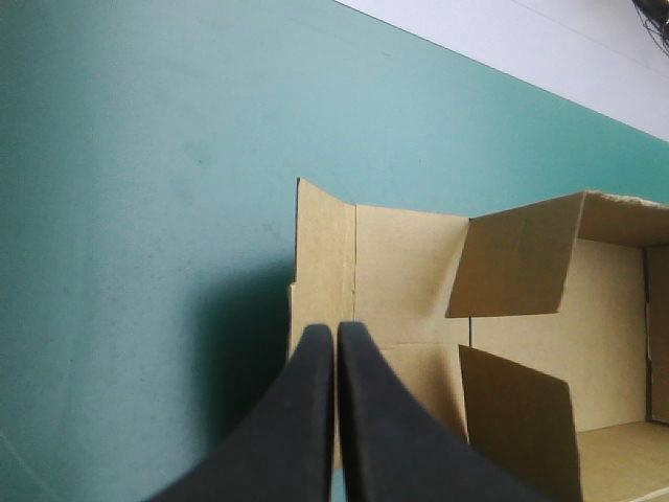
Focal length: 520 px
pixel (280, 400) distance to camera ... 8.4 centimeters.
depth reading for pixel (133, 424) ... 30.4 centimeters.
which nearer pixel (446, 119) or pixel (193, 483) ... Pixel (193, 483).
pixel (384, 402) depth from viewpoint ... 8.2 centimeters.
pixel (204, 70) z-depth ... 44.9 centimeters.
